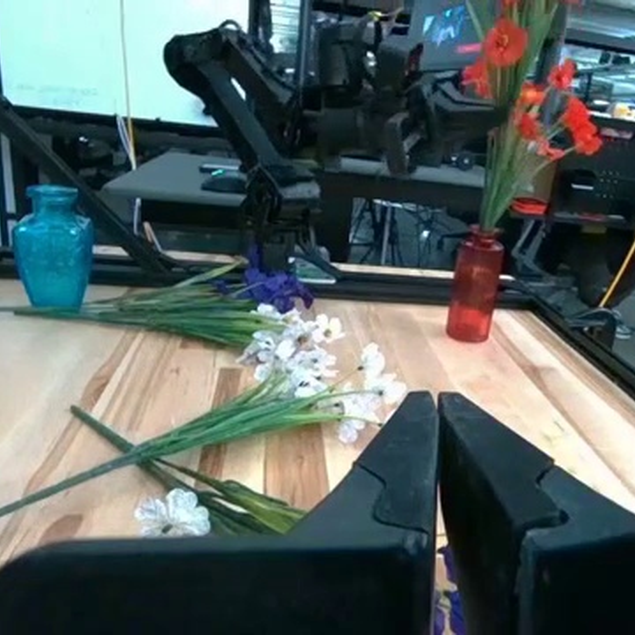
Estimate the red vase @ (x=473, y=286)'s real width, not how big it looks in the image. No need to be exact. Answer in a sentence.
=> In reality, the red vase @ (x=473, y=286) is 0.05 meters wide.
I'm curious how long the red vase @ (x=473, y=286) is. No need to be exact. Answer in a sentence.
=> End to end, the red vase @ (x=473, y=286) spans about 0.13 meters.
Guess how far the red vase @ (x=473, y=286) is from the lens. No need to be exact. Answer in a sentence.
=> The red vase @ (x=473, y=286) is at a depth of 0.65 meters.
